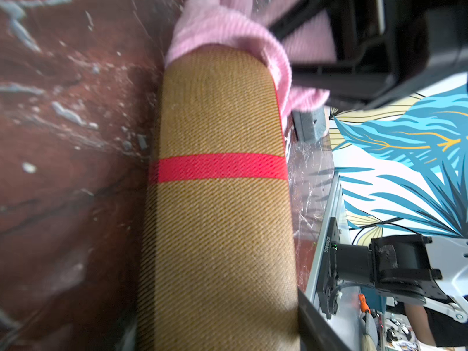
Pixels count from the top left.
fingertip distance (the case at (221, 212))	4.3 centimetres
